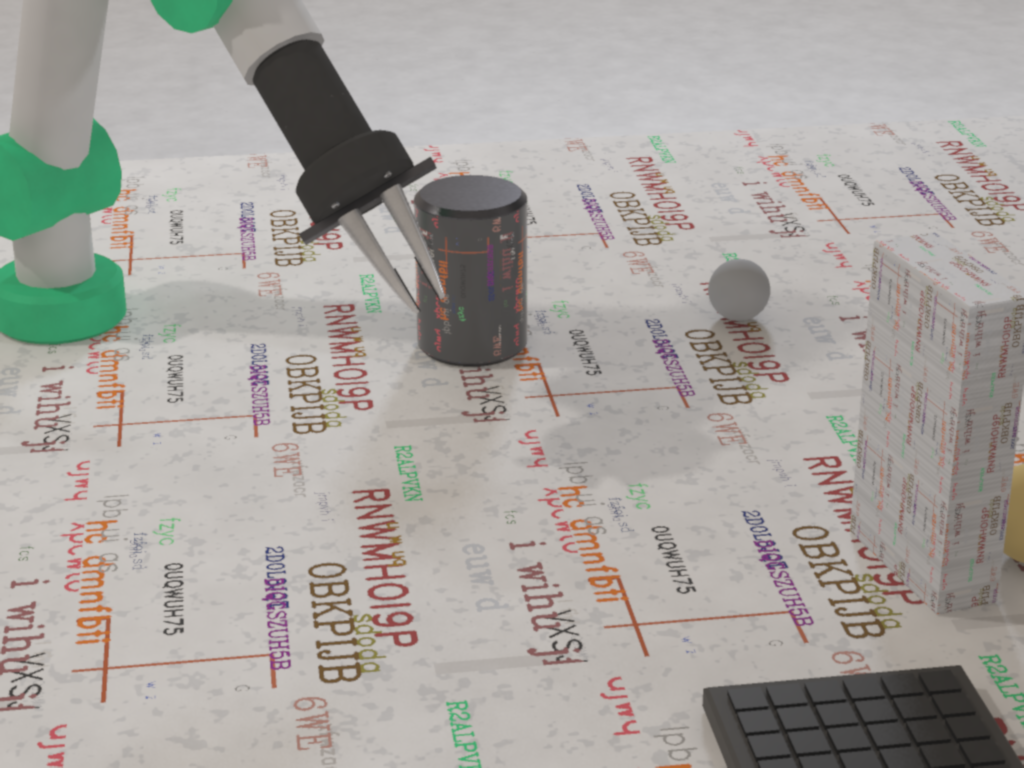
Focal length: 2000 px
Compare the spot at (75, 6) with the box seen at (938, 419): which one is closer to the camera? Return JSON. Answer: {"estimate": "box seen at (938, 419)"}
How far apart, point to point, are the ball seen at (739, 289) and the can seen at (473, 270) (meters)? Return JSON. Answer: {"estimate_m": 0.19}
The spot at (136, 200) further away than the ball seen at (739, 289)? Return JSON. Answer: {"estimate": true}
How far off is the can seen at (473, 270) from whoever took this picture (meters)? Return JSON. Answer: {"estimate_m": 1.29}
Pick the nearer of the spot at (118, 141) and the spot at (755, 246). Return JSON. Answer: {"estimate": "spot at (755, 246)"}
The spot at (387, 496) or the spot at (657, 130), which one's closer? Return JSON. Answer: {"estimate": "spot at (387, 496)"}
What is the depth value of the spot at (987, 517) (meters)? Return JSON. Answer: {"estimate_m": 1.03}
